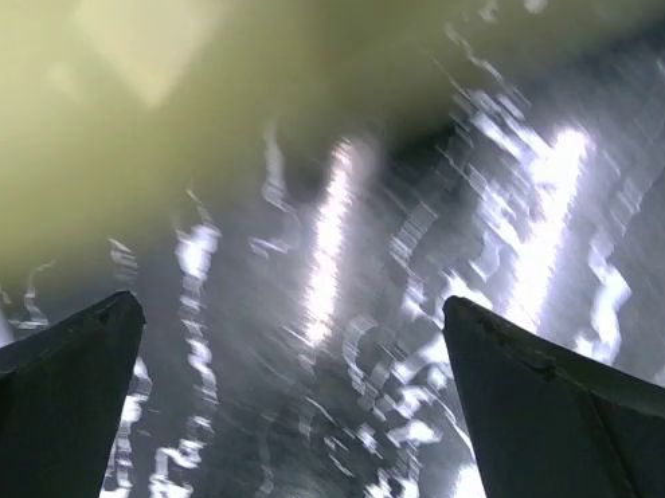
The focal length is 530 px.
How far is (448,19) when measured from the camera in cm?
18.9

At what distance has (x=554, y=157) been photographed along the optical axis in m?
0.200

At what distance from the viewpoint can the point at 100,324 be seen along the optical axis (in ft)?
0.381

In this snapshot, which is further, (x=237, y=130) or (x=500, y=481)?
(x=237, y=130)

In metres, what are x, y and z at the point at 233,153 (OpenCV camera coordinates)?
(-0.043, -0.041, 0.221)

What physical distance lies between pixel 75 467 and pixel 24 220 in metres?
0.189

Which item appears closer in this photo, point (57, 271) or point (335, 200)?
point (335, 200)

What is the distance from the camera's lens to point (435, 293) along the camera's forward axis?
0.229 m

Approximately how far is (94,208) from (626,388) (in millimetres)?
228

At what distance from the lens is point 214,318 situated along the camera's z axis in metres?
0.253

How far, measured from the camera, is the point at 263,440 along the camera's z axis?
27.5 centimetres

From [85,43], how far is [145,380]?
0.170 m

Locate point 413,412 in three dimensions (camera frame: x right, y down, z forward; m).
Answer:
(0.038, 0.078, 0.253)

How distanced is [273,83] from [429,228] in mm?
87

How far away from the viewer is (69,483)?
10.2 cm

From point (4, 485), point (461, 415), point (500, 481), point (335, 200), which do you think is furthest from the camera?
point (461, 415)

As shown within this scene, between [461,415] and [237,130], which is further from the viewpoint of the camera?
[461,415]

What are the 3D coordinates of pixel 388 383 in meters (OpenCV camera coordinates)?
(0.026, 0.063, 0.249)

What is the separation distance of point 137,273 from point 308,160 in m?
0.104

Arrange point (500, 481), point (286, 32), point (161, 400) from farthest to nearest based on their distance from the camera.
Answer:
point (161, 400) → point (286, 32) → point (500, 481)

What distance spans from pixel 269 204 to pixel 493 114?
0.319 feet

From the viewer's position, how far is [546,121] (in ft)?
0.644

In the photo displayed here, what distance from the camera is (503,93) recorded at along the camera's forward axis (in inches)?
7.69
